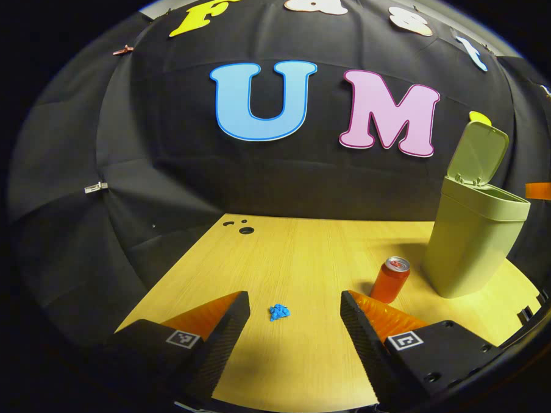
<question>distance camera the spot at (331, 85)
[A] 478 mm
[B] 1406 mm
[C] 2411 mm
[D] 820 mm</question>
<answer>A</answer>
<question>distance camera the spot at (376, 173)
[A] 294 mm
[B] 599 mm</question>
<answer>B</answer>
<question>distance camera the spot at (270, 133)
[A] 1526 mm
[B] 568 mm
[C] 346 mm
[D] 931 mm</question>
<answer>B</answer>
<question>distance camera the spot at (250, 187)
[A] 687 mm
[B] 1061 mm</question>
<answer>A</answer>
